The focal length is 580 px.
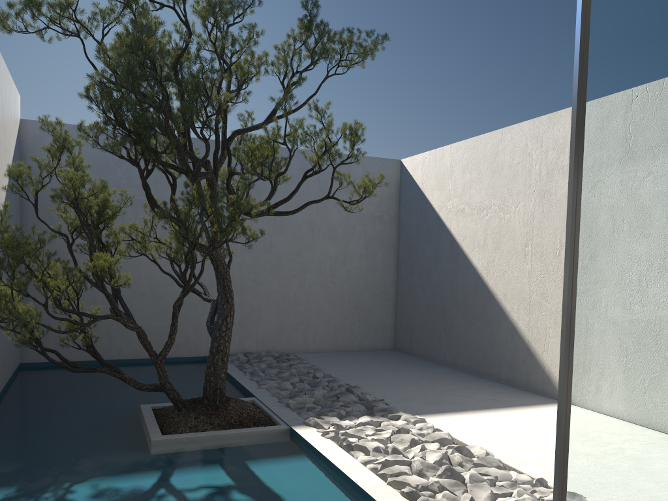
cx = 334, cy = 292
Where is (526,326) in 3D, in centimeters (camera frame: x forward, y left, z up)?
(590, -197, -35)

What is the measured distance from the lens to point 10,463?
3562 millimetres

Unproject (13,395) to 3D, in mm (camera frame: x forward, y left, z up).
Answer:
(5266, 2926, -943)

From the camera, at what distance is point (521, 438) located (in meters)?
4.23

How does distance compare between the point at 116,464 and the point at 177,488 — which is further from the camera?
the point at 116,464

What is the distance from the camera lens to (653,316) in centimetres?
218

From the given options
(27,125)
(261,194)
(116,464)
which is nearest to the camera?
(116,464)

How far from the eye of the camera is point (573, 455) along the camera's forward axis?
2.07 metres

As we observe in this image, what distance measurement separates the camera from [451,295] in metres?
7.14

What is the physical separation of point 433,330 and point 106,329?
4.07 m

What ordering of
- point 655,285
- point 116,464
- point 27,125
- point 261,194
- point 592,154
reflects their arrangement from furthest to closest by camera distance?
point 261,194 → point 27,125 → point 116,464 → point 655,285 → point 592,154

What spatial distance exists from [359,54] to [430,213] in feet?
12.3

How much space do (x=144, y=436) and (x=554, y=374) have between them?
3.75 meters

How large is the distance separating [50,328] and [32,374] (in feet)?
10.8

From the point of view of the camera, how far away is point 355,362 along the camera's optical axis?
23.8ft

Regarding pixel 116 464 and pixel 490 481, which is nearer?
pixel 490 481

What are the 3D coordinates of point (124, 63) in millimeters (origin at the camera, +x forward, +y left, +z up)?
(3073, 1113, 1218)

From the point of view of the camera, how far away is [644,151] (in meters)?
2.12

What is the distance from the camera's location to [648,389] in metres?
2.20

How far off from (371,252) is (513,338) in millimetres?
2752

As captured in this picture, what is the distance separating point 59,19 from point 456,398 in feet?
14.2

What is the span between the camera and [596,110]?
2017mm
